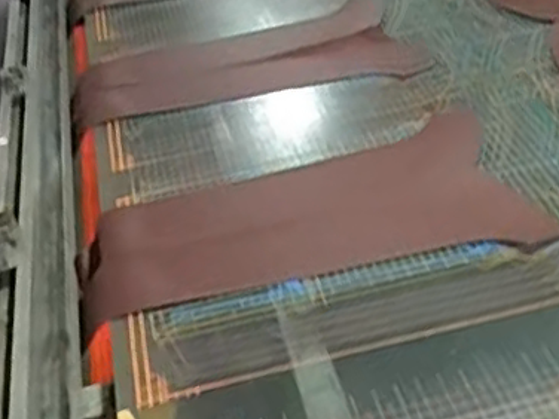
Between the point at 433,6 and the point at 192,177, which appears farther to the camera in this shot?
the point at 433,6

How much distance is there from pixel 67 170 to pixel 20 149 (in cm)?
6.7

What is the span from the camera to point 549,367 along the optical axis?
2.377 ft

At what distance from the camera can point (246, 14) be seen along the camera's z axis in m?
1.48

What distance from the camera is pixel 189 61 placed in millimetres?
1243

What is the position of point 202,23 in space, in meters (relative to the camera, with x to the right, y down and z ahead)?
(-0.130, -0.317, 1.457)

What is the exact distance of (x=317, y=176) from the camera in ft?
3.29

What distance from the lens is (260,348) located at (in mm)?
781

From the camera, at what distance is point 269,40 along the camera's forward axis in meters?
1.32

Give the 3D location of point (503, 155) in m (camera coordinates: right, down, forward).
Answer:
(0.265, -0.064, 0.998)

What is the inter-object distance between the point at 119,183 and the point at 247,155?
16.1 centimetres

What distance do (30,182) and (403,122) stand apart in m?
0.48

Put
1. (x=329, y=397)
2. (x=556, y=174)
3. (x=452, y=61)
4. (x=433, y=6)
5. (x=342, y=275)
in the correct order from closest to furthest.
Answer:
(x=329, y=397), (x=342, y=275), (x=556, y=174), (x=452, y=61), (x=433, y=6)

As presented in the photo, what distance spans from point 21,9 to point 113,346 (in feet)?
3.00

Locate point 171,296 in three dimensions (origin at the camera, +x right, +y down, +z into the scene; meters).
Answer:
(-0.106, 0.086, 0.840)

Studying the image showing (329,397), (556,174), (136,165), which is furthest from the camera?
(136,165)

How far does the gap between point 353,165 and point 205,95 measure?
282 millimetres

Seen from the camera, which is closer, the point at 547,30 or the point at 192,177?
the point at 192,177

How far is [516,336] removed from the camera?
0.76 metres

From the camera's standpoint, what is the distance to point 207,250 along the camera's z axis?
875 millimetres

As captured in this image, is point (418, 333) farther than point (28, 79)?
No

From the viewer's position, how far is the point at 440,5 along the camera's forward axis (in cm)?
140.8

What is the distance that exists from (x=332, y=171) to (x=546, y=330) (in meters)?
0.34
